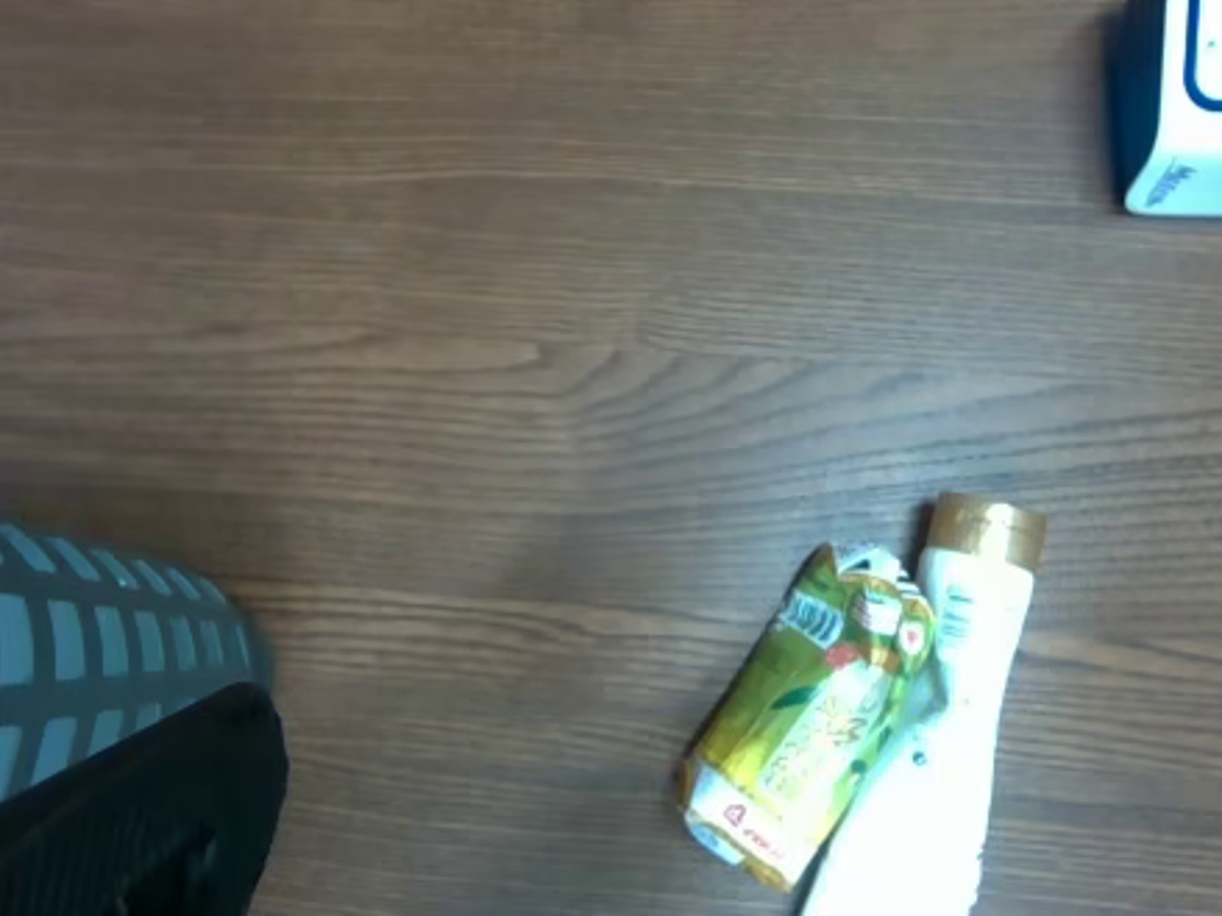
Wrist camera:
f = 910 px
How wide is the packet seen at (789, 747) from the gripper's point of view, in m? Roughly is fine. ~0.06 m
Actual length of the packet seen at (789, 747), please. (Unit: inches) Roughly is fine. ~5 in
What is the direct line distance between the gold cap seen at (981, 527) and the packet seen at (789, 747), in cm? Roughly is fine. ~12 cm
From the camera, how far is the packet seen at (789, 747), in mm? ~360 mm
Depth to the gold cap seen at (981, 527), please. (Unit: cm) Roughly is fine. ~38 cm
